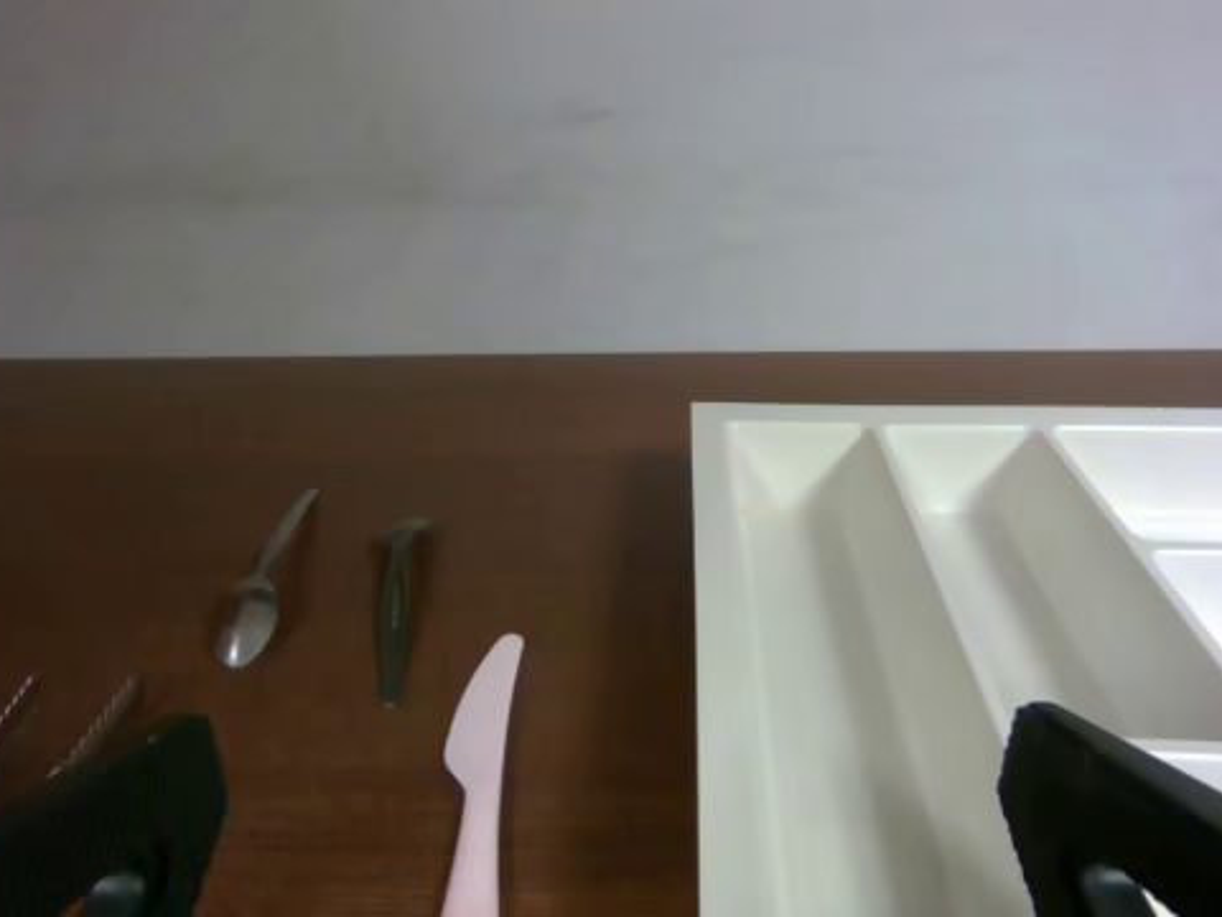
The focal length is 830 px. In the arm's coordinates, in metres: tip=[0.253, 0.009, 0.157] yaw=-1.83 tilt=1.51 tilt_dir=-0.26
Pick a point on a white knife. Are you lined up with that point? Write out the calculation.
White knife: pixel (477, 737)
Where the gripper would land if it went straight down: below the picture
Gap right in the picture ≈ -0.055 m
Gap up in the picture ≈ 0.151 m
Picture right, in the arm's axes = (cos(yaw), sin(yaw)) = (cos(-1.83), sin(-1.83)) = (-0.256, -0.967)
Picture up, in the arm's axes = (-sin(yaw), cos(yaw)) = (0.967, -0.256)
Move = gap right × picture right + gap up × picture up = -0.055 × (-0.256, -0.967) + 0.151 × (0.967, -0.256) = (0.160, 0.015) m
New position = tip + move = (0.253, 0.009) + (0.160, 0.015) = (0.413, 0.024) m
Length of the move = √(0.160² + 0.015²) = 0.161 m
Lined up (within 0.02 m)? 0.161 ≥ 0.02, so no
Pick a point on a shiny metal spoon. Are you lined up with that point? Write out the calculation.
Shiny metal spoon: pixel (250, 627)
Where the gripper would land if it went straight down: below the picture
Gap right in the picture ≈ -0.160 m
Gap up in the picture ≈ 0.206 m
Picture right, in the arm's axes = (cos(yaw), sin(yaw)) = (cos(-1.83), sin(-1.83)) = (-0.256, -0.967)
Picture up, in the arm's axes = (-sin(yaw), cos(yaw)) = (0.967, -0.256)
Move = gap right × picture right + gap up × picture up = -0.160 × (-0.256, -0.967) + 0.206 × (0.967, -0.256) = (0.240, 0.102) m
New position = tip + move = (0.253, 0.009) + (0.240, 0.102) = (0.493, 0.111) m
Length of the move = √(0.240² + 0.102²) = 0.261 m
Lined up (within 0.02 m)? 0.261 ≥ 0.02, so no
